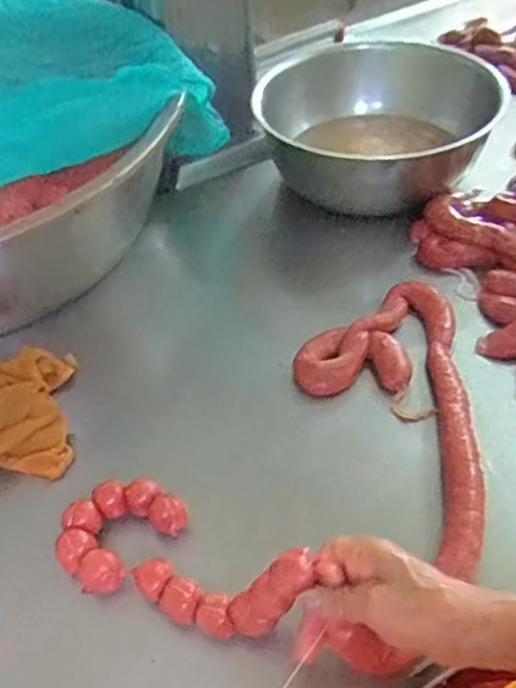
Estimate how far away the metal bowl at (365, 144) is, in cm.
93.2
